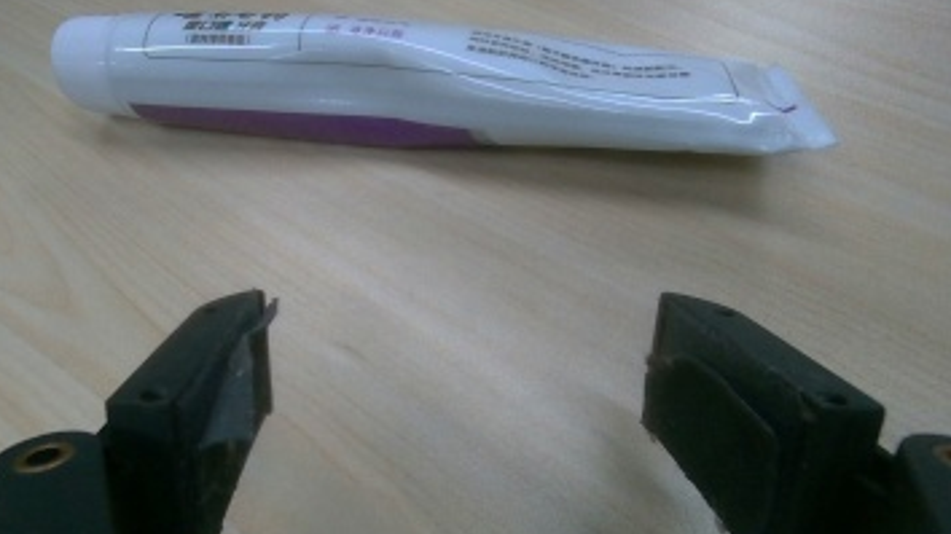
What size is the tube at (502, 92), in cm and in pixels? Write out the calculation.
True span: about 20.1 cm
Endpoints: (53, 55), (824, 119)
Apparent span = sqrt((824 - 53)^2 + (119 - 55)^2) = 774 px
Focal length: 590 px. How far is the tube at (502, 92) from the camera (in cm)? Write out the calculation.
Distance from the camera = focal length * true span / apparent span = 590 * 20.1 / 774 = 15.3 cm
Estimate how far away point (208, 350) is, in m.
0.07
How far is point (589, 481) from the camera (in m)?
0.12
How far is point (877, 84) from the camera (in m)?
0.15
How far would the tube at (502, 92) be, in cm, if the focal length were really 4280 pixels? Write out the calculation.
Distance from the camera = focal length * true span / apparent span = 4280 * 20.1 / 774 = 111.1 cm
